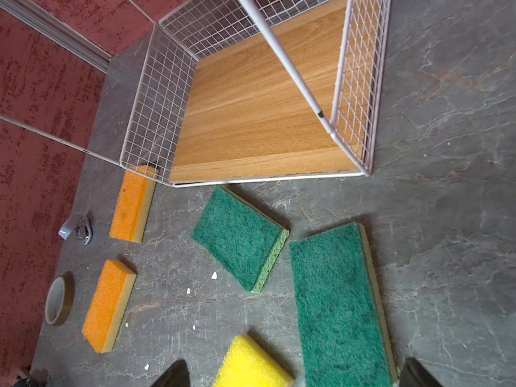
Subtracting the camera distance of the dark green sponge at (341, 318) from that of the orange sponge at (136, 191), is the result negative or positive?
positive
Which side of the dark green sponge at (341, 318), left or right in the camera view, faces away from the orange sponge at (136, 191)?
right
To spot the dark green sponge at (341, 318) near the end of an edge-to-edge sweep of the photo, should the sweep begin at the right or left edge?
left
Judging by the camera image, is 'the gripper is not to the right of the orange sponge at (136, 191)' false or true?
false
